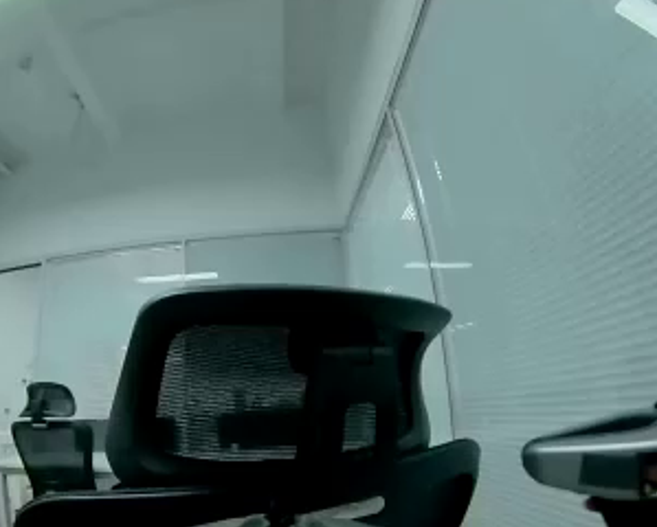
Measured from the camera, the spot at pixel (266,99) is 3.2 m away.
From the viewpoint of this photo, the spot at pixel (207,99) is 3.0 m away.
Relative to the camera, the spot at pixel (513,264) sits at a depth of 0.9 m.
